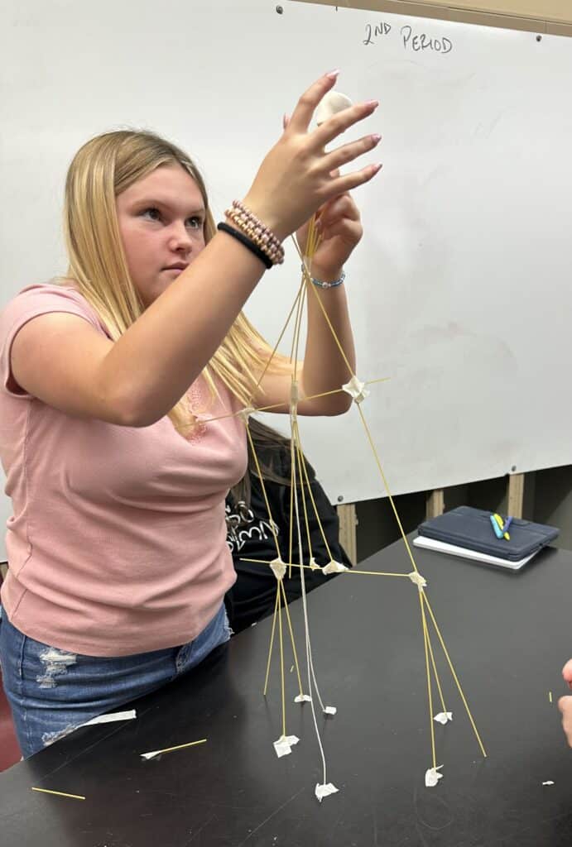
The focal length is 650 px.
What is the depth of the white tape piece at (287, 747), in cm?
67.7
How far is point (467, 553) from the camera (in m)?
1.09
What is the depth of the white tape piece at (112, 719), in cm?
72.7
